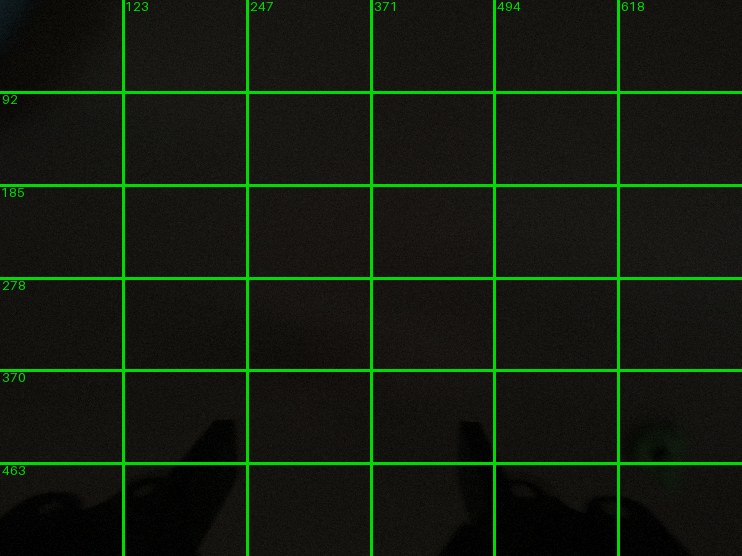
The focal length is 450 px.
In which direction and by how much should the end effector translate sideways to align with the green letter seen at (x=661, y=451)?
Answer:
159 mm to the right.
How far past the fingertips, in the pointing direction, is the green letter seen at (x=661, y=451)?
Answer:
Roughly 64 mm.
